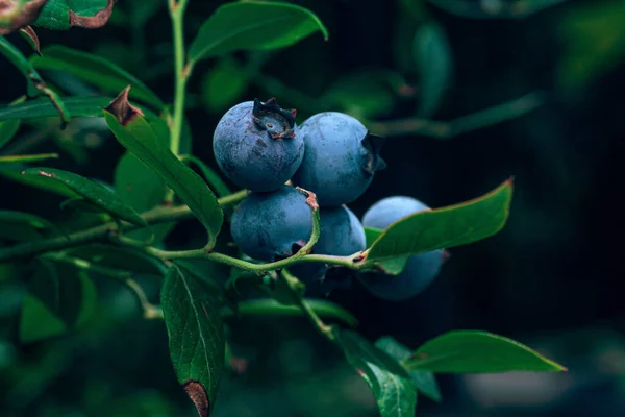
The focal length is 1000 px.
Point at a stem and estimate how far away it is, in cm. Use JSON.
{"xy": [270, 265], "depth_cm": 14.4}
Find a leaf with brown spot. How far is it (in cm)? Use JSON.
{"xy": [165, 165], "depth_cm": 14.5}
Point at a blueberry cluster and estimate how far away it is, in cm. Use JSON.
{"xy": [315, 170], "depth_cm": 15.9}
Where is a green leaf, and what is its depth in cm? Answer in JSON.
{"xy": [477, 356], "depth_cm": 17.1}
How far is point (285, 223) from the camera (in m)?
0.154
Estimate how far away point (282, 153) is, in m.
0.151
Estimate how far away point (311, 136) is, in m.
0.161
